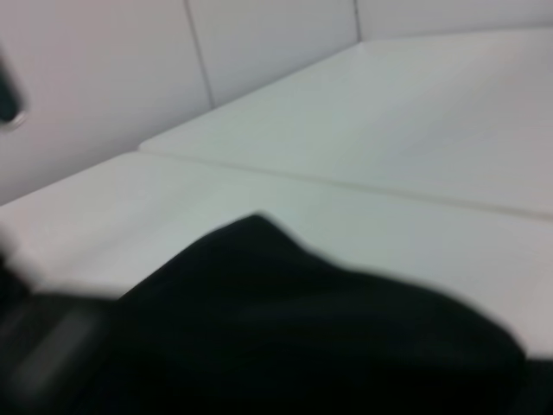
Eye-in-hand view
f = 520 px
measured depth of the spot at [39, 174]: 77.7 cm
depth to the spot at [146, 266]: 44.4 cm
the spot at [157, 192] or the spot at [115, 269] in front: The spot at [115, 269]
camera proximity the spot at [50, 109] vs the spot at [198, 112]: The spot at [50, 109]
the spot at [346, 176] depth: 52.4 cm
